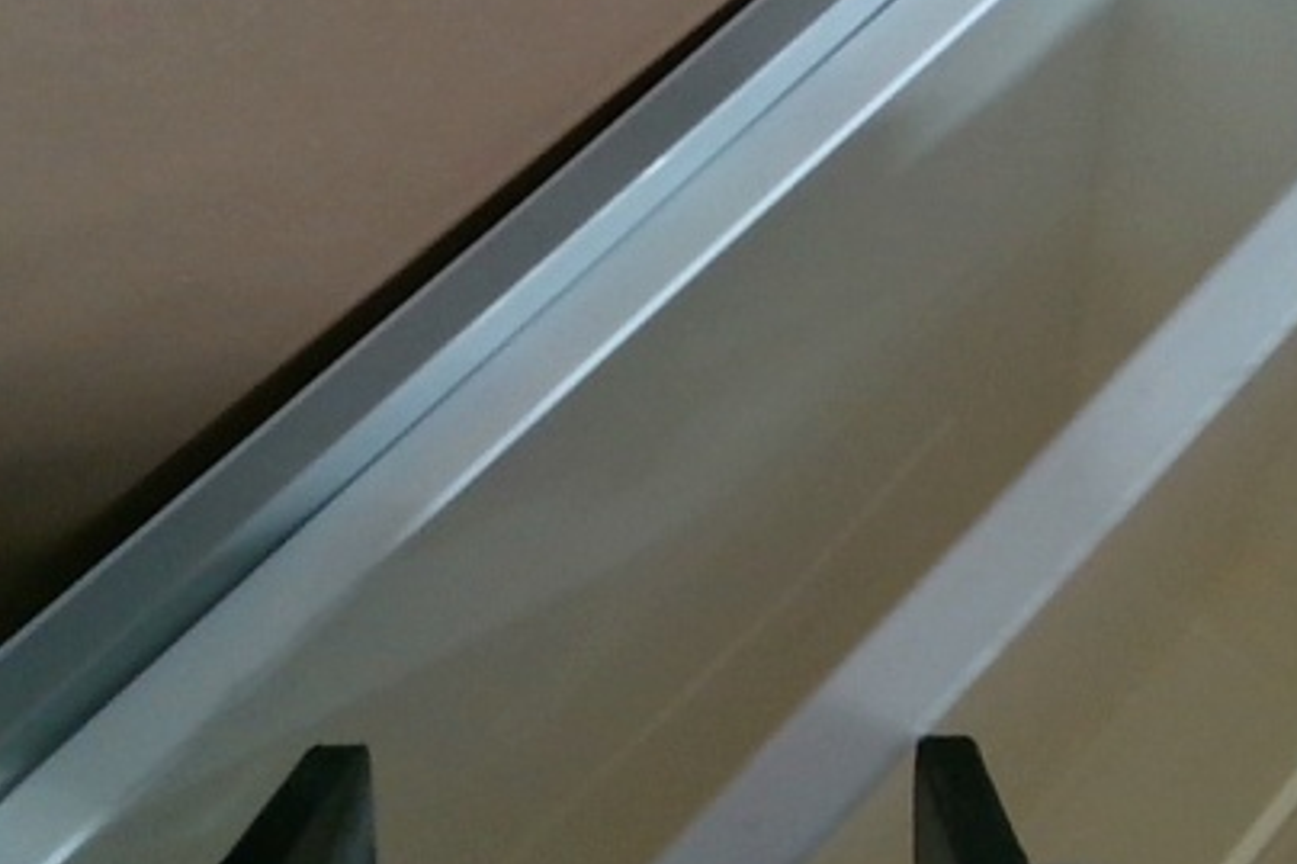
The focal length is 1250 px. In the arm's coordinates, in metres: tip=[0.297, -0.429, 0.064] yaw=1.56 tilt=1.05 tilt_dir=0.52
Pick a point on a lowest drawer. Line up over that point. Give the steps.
Lowest drawer: at (749, 409)
Where the gripper would land: (647, 792)
Gap right in the image ≈ 0.055 m
Gap up in the image ≈ -0.010 m, after correcting for the viewing angle (in raw pixels, the point is above the landing spot)
Image right, in the arm's axes = (cos(yaw), sin(yaw)) = (cos(1.56), sin(1.56)) = (0.011, 1.000)
Image up, in the arm's axes = (-sin(yaw), cos(yaw)) = (-1.000, 0.011)
Move = gap right · image right + gap up · image up = 0.055 · (0.011, 1.000) + (-0.010) · (-1.000, 0.011) = (0.011, 0.055) m
Target = tip + move = (0.297, -0.429) + (0.011, 0.055) = (0.308, -0.374) m
Distance to move = √(0.011² + 0.055²) = 0.056 m
Already lined up (within 0.02 m)? 0.056 ≥ 0.02, so no
